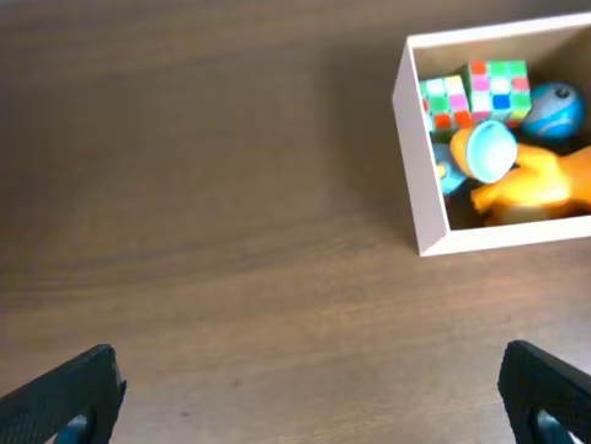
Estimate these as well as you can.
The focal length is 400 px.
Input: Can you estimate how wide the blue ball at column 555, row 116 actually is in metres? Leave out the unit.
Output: 0.050
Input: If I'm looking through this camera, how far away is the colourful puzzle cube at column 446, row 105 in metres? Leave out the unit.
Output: 0.389
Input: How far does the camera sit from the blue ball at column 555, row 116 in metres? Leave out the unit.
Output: 0.382
